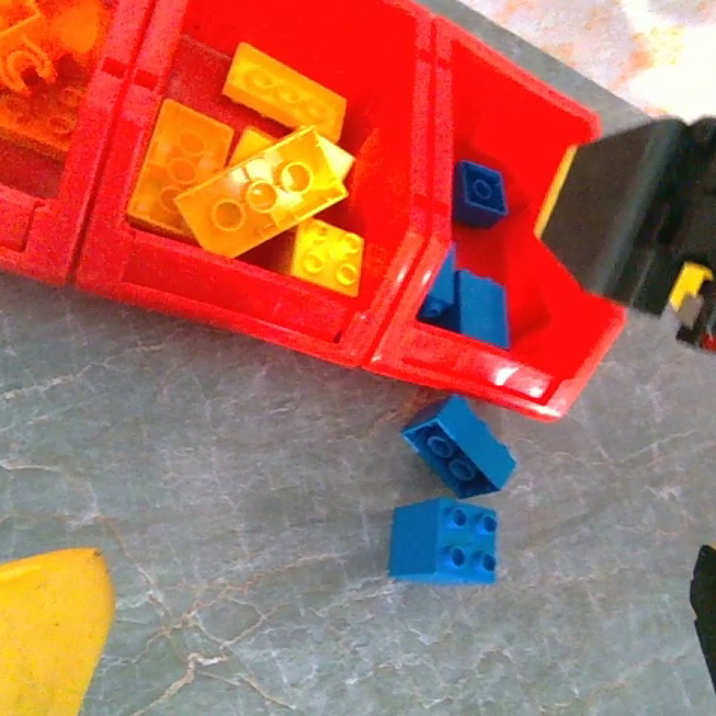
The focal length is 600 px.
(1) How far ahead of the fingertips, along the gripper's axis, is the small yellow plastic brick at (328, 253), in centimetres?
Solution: 18.4 centimetres.
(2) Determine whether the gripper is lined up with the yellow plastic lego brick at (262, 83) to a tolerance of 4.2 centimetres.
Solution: No.
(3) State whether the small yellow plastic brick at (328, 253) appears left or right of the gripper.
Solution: Left.
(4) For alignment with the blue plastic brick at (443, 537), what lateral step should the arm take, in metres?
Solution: Right: 0.019 metres.
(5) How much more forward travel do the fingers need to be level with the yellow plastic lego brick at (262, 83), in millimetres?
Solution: 275 millimetres.
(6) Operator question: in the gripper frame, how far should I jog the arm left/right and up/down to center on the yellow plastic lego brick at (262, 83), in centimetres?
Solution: Left: 7.3 centimetres / up: 6.6 centimetres.
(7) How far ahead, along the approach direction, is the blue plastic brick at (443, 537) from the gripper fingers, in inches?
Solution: 4.8 inches.
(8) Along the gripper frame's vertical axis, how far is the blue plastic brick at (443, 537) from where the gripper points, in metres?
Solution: Down: 0.104 metres.
